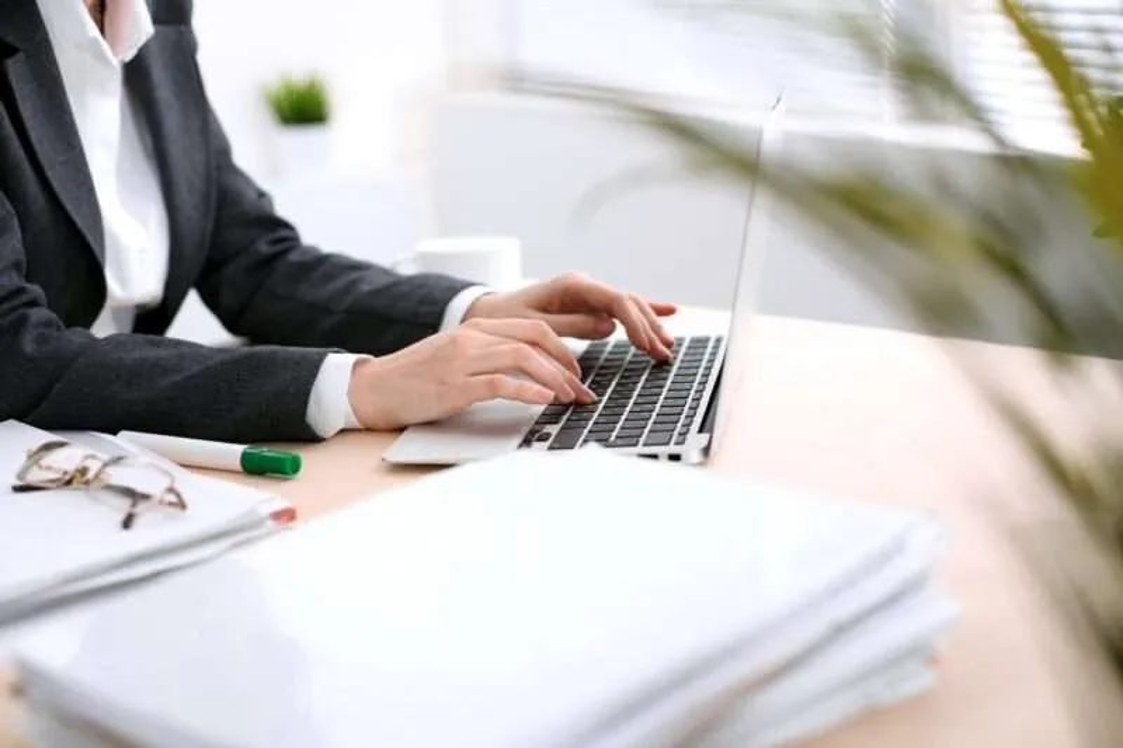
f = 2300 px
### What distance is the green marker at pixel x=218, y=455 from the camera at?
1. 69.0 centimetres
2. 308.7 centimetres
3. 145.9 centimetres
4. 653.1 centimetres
3

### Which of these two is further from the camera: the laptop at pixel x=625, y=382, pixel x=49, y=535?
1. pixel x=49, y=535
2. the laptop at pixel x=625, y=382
2

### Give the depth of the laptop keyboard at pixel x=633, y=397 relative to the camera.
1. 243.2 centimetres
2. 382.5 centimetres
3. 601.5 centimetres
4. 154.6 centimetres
4

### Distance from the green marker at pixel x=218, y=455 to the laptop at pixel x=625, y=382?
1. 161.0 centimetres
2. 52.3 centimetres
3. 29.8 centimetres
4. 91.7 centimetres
3

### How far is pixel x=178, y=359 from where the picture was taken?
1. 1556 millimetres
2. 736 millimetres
1

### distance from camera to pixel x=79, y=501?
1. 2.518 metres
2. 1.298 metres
2

